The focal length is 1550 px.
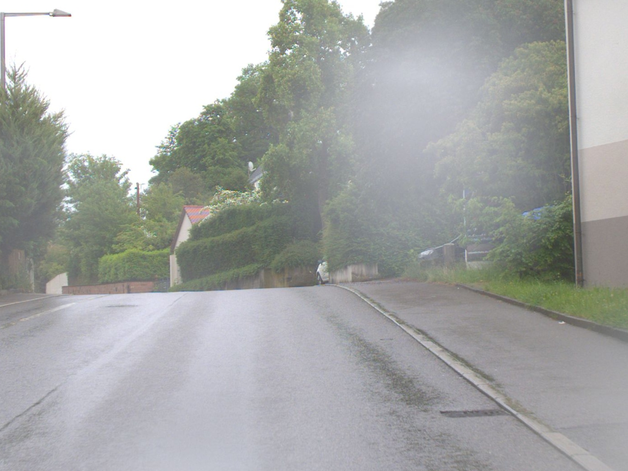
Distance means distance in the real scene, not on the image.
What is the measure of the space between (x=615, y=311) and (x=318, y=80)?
181 ft

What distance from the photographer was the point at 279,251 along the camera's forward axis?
248 ft

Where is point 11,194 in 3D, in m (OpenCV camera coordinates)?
(-7.79, -1.07, 40.00)

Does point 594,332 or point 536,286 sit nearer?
point 594,332

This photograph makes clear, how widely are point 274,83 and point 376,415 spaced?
65.2 metres

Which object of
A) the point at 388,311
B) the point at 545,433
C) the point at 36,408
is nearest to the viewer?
the point at 545,433

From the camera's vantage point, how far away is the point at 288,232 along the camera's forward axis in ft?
245

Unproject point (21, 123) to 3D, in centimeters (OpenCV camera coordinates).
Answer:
(-773, -294, 4104)

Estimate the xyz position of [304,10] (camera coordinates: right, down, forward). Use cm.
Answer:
(-45, -1109, 7715)

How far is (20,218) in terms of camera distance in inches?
1559

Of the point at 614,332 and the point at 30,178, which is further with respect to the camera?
the point at 30,178

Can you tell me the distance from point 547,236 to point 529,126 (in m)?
5.41

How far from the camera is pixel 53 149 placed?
41084 mm

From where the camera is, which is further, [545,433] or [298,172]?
[298,172]

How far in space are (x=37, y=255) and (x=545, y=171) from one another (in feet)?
64.6

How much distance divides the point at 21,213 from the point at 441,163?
10942mm

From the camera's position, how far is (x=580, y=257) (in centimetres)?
2995

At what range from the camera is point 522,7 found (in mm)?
40300

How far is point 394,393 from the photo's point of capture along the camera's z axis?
45.8 feet

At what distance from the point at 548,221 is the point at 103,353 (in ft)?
42.3

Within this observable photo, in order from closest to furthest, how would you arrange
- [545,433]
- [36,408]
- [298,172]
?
[545,433]
[36,408]
[298,172]

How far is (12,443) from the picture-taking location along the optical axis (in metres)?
10.9

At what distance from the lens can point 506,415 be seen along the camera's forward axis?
41.0 feet
